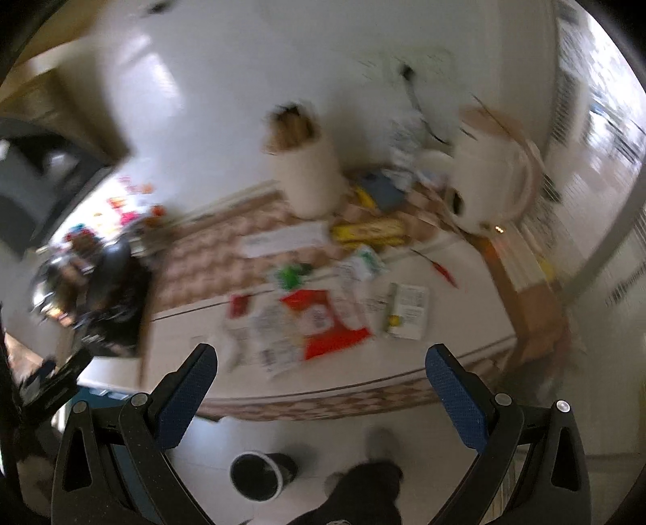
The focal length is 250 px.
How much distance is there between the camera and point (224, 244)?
65.2 cm

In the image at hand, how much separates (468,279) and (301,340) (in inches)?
13.26

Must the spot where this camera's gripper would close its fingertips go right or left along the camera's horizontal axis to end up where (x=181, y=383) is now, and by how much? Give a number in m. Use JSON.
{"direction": "left", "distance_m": 0.057}

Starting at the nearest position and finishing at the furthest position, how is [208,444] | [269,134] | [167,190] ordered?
[269,134] → [167,190] → [208,444]

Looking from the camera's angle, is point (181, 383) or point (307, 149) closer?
point (181, 383)

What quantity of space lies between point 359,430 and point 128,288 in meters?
1.070

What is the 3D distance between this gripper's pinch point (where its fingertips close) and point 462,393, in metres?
0.076

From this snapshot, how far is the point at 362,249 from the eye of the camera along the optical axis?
51.4 centimetres

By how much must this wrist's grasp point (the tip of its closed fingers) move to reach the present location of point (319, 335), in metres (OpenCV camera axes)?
(-0.007, 0.079, 0.311)

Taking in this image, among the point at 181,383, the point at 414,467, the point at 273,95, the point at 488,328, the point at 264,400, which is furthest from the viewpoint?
the point at 414,467

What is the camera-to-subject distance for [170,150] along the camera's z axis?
53.5cm

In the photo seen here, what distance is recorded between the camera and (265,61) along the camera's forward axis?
396mm

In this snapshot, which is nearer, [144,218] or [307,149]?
[307,149]

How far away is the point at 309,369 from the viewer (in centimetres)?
41.2

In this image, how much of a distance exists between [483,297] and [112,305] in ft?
3.064

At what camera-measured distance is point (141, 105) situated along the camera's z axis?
1.311 feet

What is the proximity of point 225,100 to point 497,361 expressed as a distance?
2.707 ft

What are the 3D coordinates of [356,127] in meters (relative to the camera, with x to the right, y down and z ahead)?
(0.088, -0.375, 0.566)

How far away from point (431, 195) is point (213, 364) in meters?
0.600

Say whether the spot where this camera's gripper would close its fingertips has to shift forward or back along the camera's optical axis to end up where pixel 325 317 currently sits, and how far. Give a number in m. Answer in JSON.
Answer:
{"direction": "forward", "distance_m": 0.332}

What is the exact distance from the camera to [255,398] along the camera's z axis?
0.408 m

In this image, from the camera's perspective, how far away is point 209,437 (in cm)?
106.1

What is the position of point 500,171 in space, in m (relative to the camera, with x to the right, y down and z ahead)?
(0.303, -0.172, 0.320)

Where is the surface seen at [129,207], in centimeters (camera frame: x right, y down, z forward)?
(-66.9, -22.3, 65.1)

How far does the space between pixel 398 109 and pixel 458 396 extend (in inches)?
25.95

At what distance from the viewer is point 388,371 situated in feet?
1.237

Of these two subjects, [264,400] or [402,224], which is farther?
[402,224]
